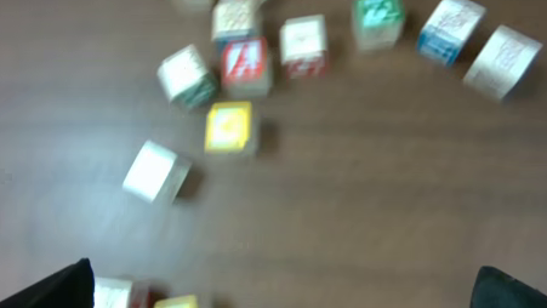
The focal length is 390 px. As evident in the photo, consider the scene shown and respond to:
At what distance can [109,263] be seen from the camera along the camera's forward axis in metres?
0.307

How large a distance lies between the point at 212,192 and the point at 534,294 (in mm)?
249

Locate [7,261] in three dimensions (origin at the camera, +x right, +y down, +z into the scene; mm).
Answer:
(-215, 87, 324)

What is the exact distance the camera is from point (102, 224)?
1.035 ft

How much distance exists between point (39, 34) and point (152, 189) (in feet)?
0.721

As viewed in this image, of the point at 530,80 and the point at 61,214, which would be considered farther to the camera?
the point at 61,214

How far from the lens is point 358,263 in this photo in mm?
273

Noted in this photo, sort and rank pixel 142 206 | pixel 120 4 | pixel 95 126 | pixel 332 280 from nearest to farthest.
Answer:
pixel 332 280 < pixel 142 206 < pixel 95 126 < pixel 120 4

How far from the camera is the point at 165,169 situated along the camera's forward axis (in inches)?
11.15

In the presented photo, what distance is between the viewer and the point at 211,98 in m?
0.323

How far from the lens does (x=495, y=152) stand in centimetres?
27.2

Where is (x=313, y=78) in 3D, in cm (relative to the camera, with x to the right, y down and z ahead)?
(3.2, -6.1, 31.2)

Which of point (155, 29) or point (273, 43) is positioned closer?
point (273, 43)

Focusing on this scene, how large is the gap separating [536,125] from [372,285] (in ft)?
0.528

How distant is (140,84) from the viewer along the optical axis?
13.44 inches

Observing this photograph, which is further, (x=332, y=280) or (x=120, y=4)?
(x=120, y=4)

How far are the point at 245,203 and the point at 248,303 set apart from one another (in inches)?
2.79

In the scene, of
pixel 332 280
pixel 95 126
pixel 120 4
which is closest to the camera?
pixel 332 280

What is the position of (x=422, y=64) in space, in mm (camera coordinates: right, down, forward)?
(115, -69, 297)

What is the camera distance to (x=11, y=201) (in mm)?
337

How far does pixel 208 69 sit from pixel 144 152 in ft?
0.295

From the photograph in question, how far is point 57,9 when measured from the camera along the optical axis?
1.249 ft
